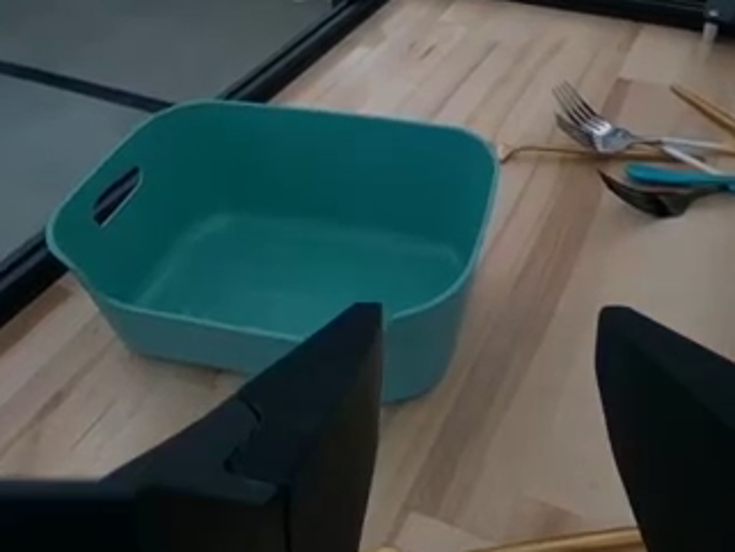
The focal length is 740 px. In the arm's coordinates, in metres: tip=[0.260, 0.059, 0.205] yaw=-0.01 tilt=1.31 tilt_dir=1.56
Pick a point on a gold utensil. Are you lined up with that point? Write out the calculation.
Gold utensil: at (614, 539)
Going straight down, the gripper lands: below the picture
Error right in the picture ≈ 0.065 m
Error up in the picture ≈ 0.095 m
Picture right, in the arm's axes = (cos(yaw), sin(yaw)) = (cos(-0.01), sin(-0.01)) = (1.000, -0.010)
Picture up, in the arm's axes = (-sin(yaw), cos(yaw)) = (0.010, 1.000)
Move = error right * picture right + error up * picture up = 0.065 * (1.000, -0.010) + 0.095 * (0.010, 1.000) = (0.066, 0.094) m
Goal = tip + move = (0.260, 0.059) + (0.066, 0.094) = (0.326, 0.153) m
Length of the move = sqrt(0.066^2 + 0.094^2) = 0.115 m
Lined up (within 0.02 m)? 0.115 >= 0.02, so no
